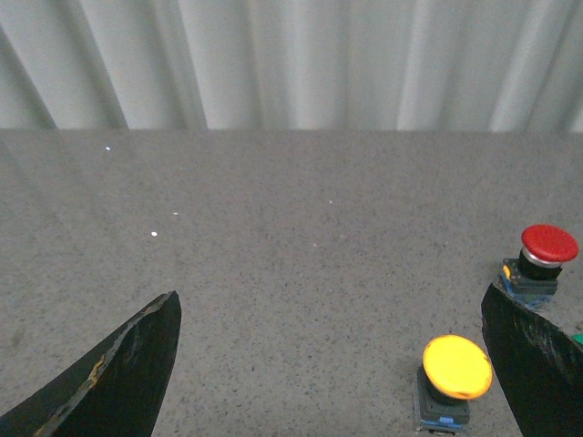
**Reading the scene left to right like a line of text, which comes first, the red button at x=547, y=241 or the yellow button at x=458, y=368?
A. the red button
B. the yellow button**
B.

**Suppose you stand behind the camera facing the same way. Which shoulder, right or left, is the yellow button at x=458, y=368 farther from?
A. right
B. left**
B.

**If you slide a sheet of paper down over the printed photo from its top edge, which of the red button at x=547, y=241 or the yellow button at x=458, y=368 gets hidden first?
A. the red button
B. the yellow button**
A.

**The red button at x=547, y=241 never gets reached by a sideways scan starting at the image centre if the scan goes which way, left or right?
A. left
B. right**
A.

